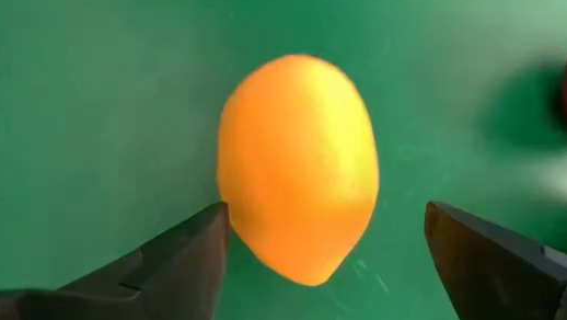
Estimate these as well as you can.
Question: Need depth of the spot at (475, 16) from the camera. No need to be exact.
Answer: The depth of the spot at (475, 16) is 19 centimetres.

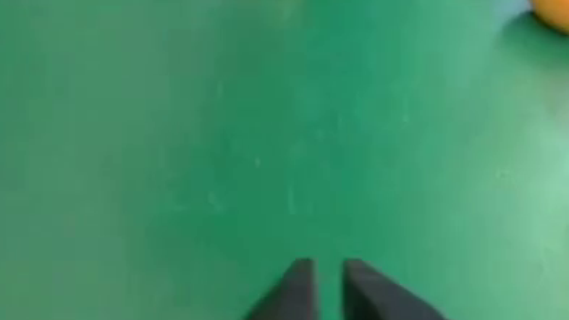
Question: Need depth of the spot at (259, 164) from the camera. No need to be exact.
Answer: The depth of the spot at (259, 164) is 24 centimetres.

